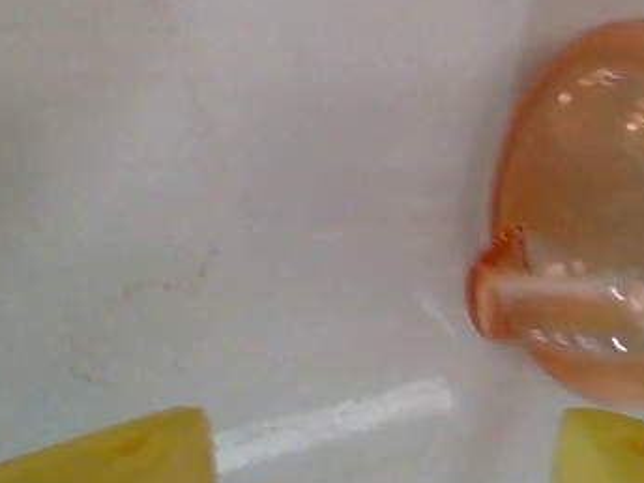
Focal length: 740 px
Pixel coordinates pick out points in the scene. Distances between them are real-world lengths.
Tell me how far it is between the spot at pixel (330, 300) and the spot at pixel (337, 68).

2.1 inches

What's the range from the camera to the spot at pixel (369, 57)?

6.8 inches

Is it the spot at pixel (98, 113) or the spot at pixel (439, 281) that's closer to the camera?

the spot at pixel (98, 113)

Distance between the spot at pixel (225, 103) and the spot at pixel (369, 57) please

1.5 inches

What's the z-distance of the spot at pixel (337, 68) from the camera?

6.6 inches

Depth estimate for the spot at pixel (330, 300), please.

6.8 inches

